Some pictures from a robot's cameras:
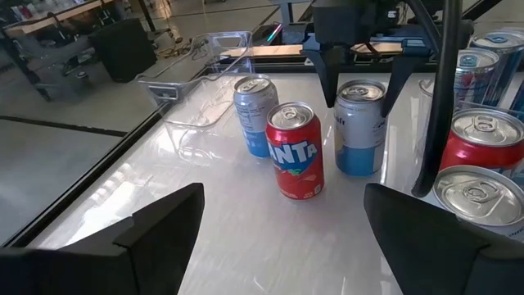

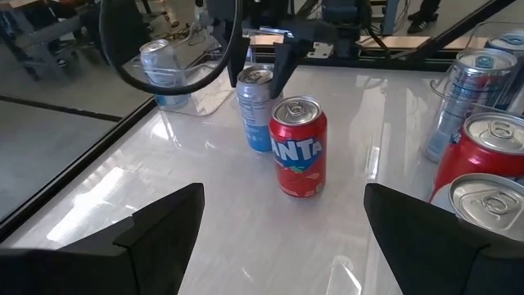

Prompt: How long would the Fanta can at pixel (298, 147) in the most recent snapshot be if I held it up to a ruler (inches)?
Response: 5

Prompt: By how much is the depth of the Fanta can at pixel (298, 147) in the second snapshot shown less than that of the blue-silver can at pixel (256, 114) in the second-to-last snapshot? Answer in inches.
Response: 4

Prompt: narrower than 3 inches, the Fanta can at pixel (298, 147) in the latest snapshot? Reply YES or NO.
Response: YES

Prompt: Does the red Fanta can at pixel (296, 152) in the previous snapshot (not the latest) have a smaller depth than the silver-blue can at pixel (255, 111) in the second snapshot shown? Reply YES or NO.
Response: YES

